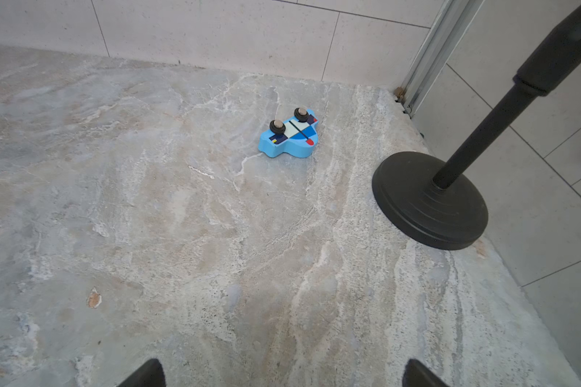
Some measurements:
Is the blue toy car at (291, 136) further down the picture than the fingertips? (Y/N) N
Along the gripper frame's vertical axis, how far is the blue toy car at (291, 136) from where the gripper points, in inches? up by 2.2 inches
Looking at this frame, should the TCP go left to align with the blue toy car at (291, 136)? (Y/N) N
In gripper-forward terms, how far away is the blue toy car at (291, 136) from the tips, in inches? about 8.1 inches
